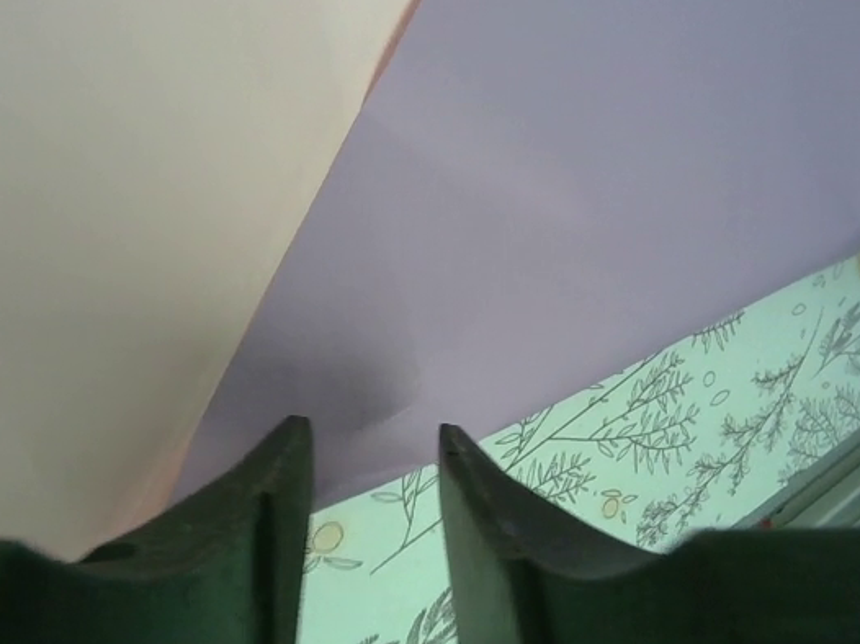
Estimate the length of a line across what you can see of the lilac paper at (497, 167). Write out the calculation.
Physical span ≈ 12.1 cm
Edge pixels: (419, 10), (602, 376)
Apparent span = √((602 - 419)² + (376 - 10)²) = 409 px
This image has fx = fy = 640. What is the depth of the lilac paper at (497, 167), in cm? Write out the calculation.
Depth = focal length · physical span / apparent span = 640 · 12.1 / 409 = 18.9 cm
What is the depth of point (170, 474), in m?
0.14
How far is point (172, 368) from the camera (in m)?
0.14
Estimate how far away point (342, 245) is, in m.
0.15
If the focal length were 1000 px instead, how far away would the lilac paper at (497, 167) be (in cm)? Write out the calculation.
Depth = focal length · physical span / apparent span = 1000 · 12.1 / 409 = 29.6 cm
